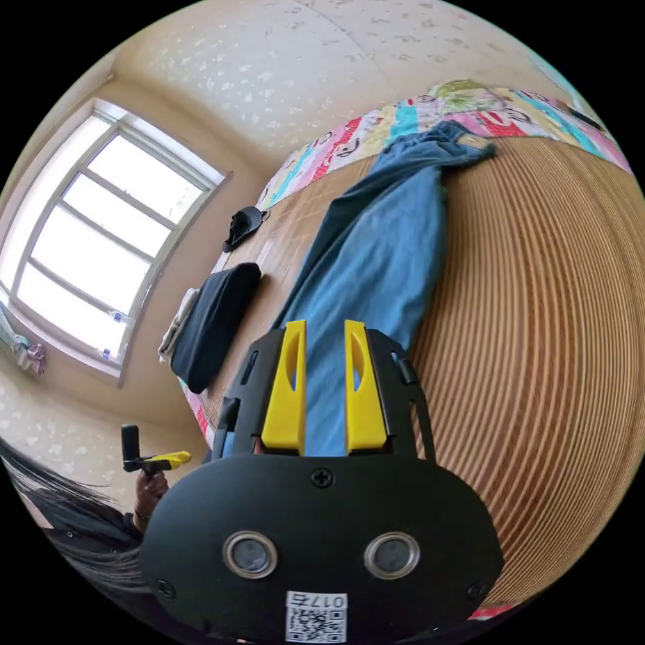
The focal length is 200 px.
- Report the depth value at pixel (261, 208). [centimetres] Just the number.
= 91.7
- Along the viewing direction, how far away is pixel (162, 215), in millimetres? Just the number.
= 1132
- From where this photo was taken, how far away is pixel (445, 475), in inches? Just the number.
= 1.6
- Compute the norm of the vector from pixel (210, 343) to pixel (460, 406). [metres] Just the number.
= 0.506
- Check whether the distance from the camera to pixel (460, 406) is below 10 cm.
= no
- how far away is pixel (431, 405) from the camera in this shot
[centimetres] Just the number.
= 17.6
